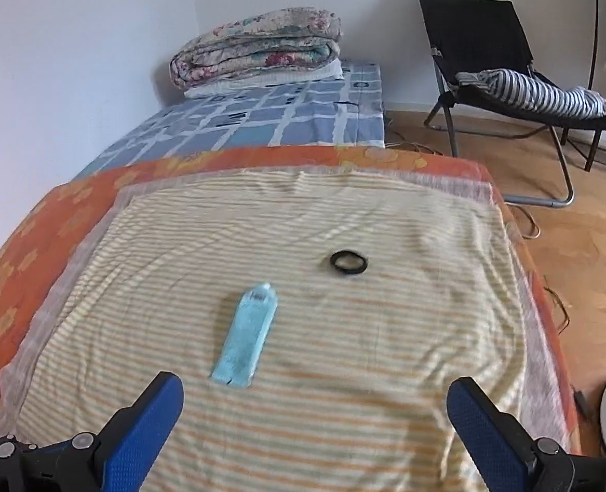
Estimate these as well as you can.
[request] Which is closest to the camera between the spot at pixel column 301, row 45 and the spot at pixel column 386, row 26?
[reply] the spot at pixel column 301, row 45
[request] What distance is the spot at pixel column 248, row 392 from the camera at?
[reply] about 24.9 cm
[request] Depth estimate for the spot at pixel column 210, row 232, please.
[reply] about 42.0 cm
